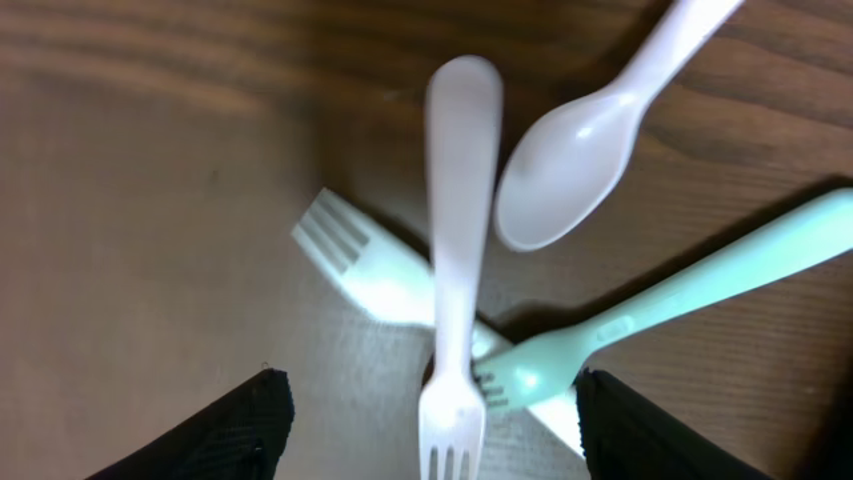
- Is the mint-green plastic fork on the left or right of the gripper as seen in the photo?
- Right.
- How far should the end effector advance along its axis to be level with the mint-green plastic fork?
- 4.4cm.
